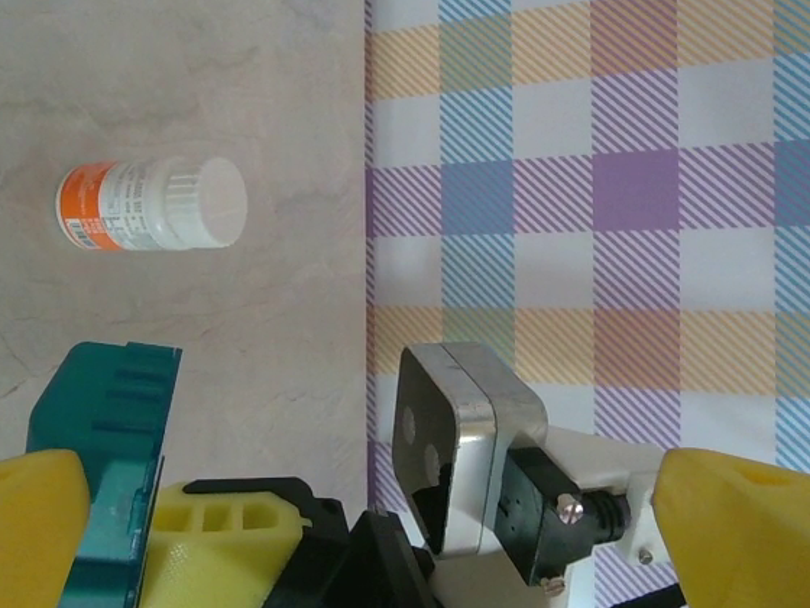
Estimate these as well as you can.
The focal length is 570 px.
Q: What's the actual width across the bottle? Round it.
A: Approximately 4 cm
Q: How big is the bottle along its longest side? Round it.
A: Approximately 9 cm
